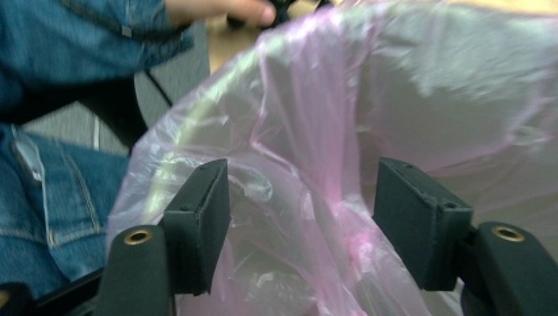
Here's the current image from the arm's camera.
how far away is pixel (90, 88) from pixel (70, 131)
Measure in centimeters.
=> 76
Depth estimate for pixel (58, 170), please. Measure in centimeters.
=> 25
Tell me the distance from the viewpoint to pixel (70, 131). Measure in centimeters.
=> 97
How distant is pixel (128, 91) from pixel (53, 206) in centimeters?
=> 22
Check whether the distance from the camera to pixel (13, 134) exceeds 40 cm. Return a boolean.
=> false
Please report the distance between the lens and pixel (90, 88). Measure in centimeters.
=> 36
